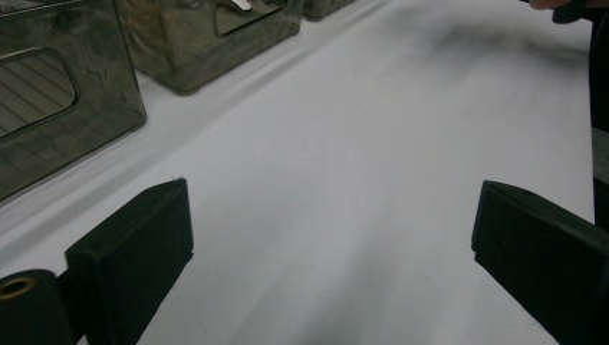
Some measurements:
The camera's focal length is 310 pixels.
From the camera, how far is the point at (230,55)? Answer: 23.6 cm.
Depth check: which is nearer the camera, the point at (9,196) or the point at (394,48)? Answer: The point at (9,196).
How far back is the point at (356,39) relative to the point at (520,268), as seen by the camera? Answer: 24.0 cm.
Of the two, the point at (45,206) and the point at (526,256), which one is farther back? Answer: The point at (45,206).
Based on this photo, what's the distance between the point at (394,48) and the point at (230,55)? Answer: 16.8 cm.
